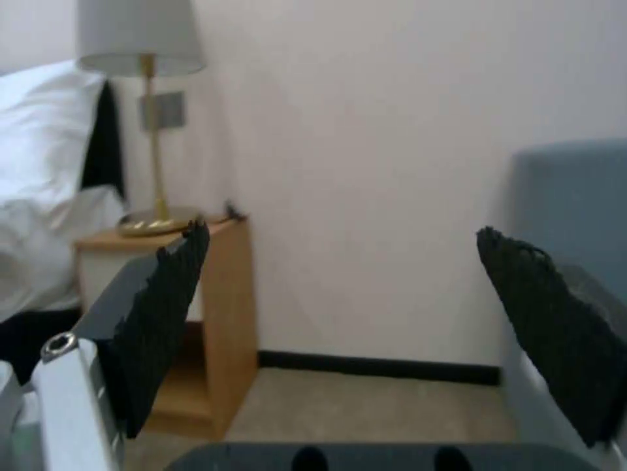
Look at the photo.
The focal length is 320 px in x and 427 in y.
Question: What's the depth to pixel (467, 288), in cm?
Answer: ~100.6 cm

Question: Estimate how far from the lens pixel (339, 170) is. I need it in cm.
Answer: ~103.7 cm

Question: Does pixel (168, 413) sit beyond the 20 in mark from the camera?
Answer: yes

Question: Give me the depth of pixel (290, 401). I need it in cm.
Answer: ~102.1 cm

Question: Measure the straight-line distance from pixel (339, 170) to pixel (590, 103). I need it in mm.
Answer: ~704 mm

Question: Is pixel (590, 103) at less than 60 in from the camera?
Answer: yes

